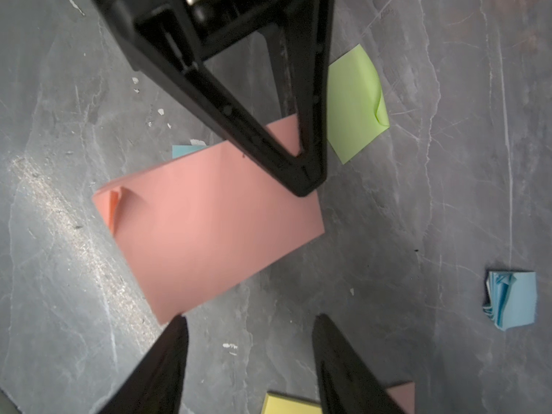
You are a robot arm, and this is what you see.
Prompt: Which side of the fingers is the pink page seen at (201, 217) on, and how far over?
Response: 1.6 centimeters left

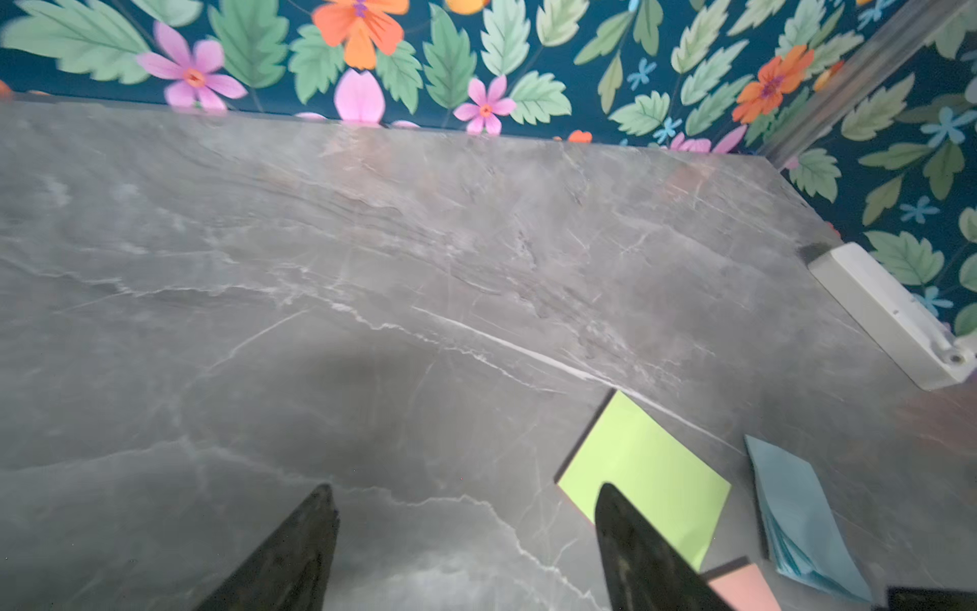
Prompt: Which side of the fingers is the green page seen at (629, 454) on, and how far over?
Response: 9.5 centimeters right

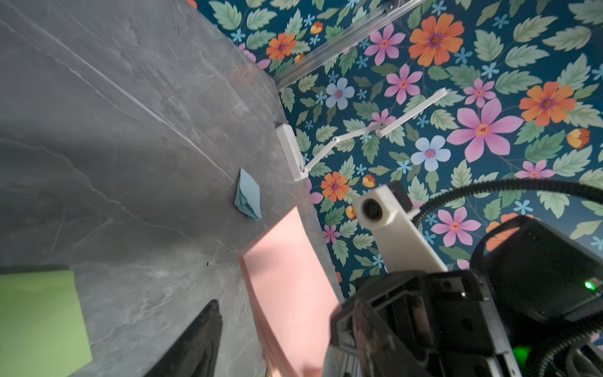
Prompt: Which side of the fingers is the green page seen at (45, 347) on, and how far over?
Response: 13.9 centimeters left

